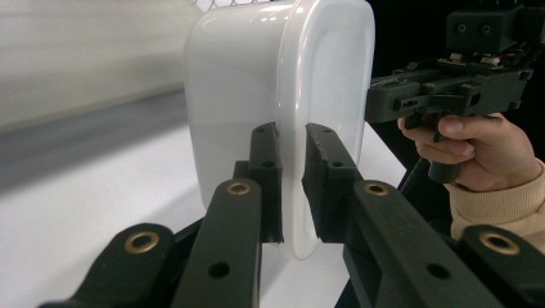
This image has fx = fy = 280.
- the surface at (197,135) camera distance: 17.3 centimetres
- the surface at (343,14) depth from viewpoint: 15.2 centimetres
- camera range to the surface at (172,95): 31.0 centimetres
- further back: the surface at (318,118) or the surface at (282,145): the surface at (318,118)
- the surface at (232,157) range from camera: 16.7 centimetres
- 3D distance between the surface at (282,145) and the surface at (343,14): 8.5 centimetres
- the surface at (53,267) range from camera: 18.2 centimetres
